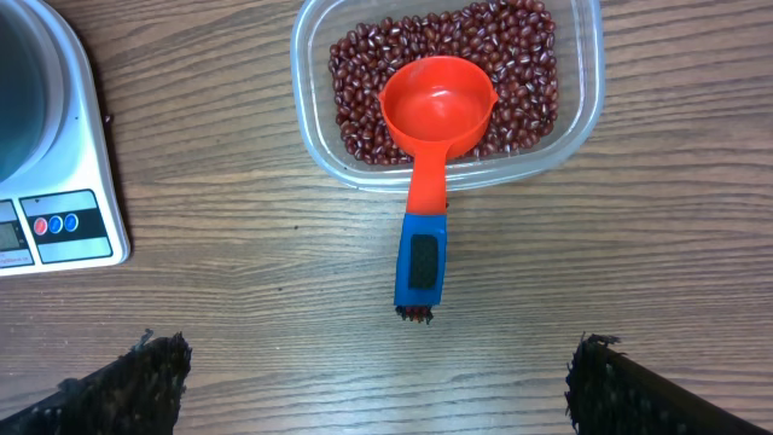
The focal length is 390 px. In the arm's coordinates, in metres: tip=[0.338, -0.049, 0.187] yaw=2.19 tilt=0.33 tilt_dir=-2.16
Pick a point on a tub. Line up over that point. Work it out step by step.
Tub: pixel (317, 152)
Where the gripper would land: (408, 264)
Gap right in the picture ≈ -0.052 m
Gap up in the picture ≈ 0.054 m
Picture right, in the arm's axes = (cos(yaw), sin(yaw)) = (cos(2.19), sin(2.19)) = (-0.580, 0.814)
Picture up, in the arm's axes = (-sin(yaw), cos(yaw)) = (-0.814, -0.580)
Move = gap right · picture right + gap up · picture up = -0.052 · (-0.580, 0.814) + 0.054 · (-0.814, -0.580) = (-0.014, -0.074) m
New position = tip + move = (0.338, -0.049) + (-0.014, -0.074) = (0.324, -0.123) m
Length of the move = √((-0.014)² + (-0.074)²) = 0.075 m
Already lined up (within 0.02 m)? 0.075 ≥ 0.02, so no
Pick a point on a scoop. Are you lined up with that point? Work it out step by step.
Scoop: pixel (437, 109)
Where the gripper would land: (408, 264)
Gap right in the picture ≈ 0.013 m
Gap up in the picture ≈ 0.083 m
Picture right, in the arm's axes = (cos(yaw), sin(yaw)) = (cos(2.19), sin(2.19)) = (-0.580, 0.814)
Picture up, in the arm's axes = (-sin(yaw), cos(yaw)) = (-0.814, -0.580)
Move = gap right · picture right + gap up · picture up = 0.013 · (-0.580, 0.814) + 0.083 · (-0.814, -0.580) = (-0.075, -0.038) m
New position = tip + move = (0.338, -0.049) + (-0.075, -0.038) = (0.263, -0.087) m
Length of the move = √((-0.075)² + (-0.038)²) = 0.084 m
Lined up (within 0.02 m)? 0.084 ≥ 0.02, so no
